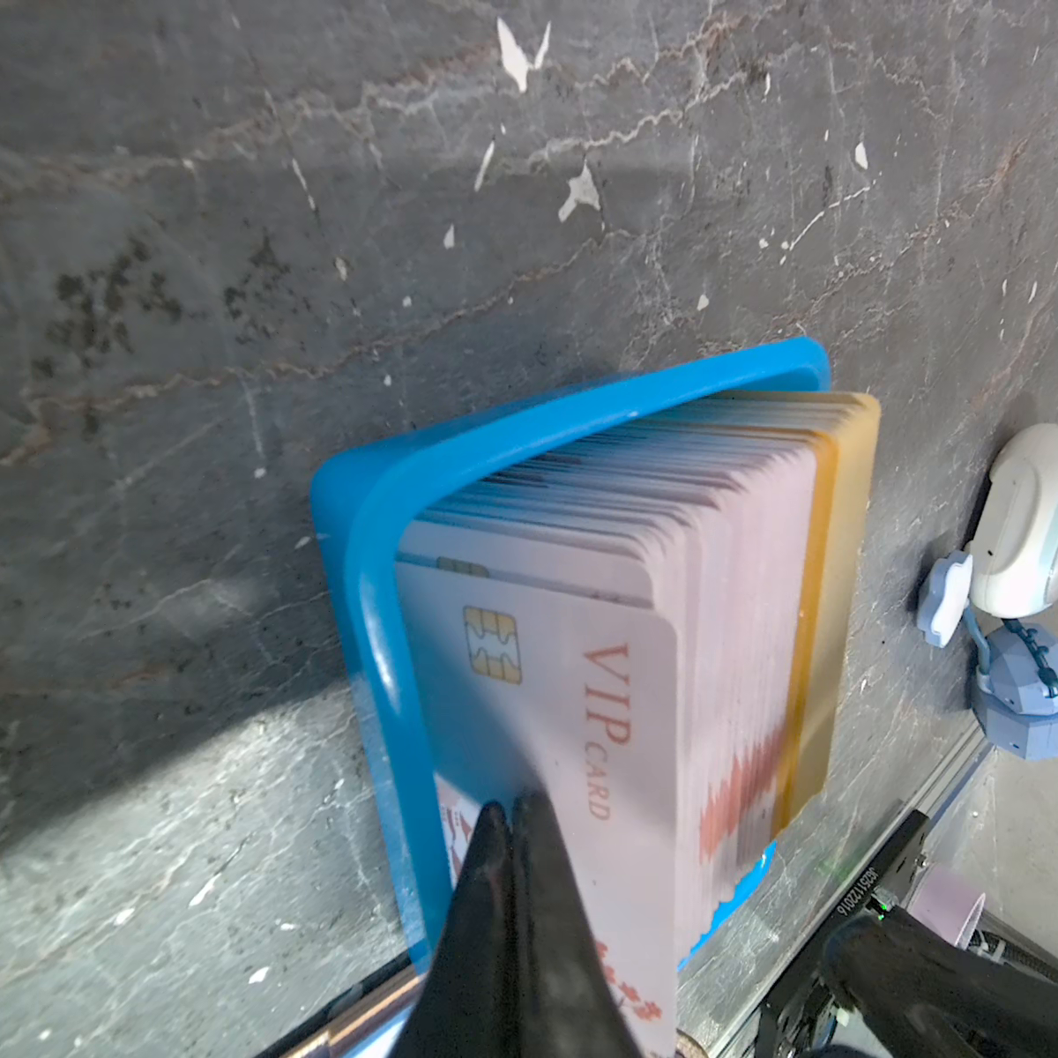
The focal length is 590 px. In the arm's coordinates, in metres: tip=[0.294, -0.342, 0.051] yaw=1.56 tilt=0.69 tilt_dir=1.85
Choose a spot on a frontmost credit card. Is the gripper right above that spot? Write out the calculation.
Frontmost credit card: at (587, 697)
Where the gripper would land: (411, 729)
Offset right in the image ≈ 0.001 m
Offset up in the image ≈ 0.031 m
Image right, in the arm's axes = (cos(yaw), sin(yaw)) = (cos(1.56), sin(1.56)) = (0.011, 1.000)
Image up, in the arm's axes = (-sin(yaw), cos(yaw)) = (-1.000, 0.011)
Move = offset right · image right + offset up · image up = 0.001 · (0.011, 1.000) + 0.031 · (-1.000, 0.011) = (-0.031, 0.001) m
Target = tip + move = (0.294, -0.342) + (-0.031, 0.001) = (0.263, -0.341) m
Length of the move = √((-0.031)² + 0.001²) = 0.031 m
Lined up (within 0.02 m)? 0.031 ≥ 0.02, so no
